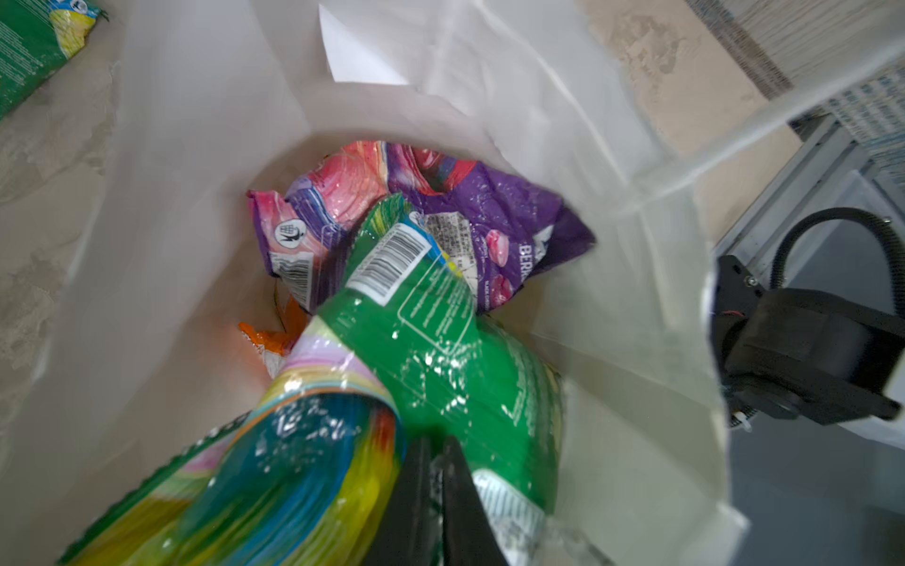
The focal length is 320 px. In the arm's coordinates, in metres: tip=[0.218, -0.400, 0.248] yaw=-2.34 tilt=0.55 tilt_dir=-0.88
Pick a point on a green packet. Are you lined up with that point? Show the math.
Green packet: pixel (473, 387)
Spot straight below the gripper: (414, 345)
Error right in the picture: about 0.014 m
Error up in the picture: about 0.015 m, after correcting for the viewing angle (in raw pixels, the point is below the landing spot)
Picture right, in the arm's axes = (cos(yaw), sin(yaw)) = (cos(-2.34), sin(-2.34)) = (-0.696, -0.718)
Picture up, in the arm's axes = (-sin(yaw), cos(yaw)) = (0.718, -0.696)
Move = error right * picture right + error up * picture up = 0.014 * (-0.696, -0.718) + 0.015 * (0.718, -0.696) = (0.001, -0.020) m
Goal = tip + move = (0.218, -0.400) + (0.001, -0.020) = (0.219, -0.420) m
Distance to move = sqrt(0.001^2 + (-0.020)^2) = 0.02002 m
Lined up (within 0.02 m)? 0.02002 >= 0.02, so no
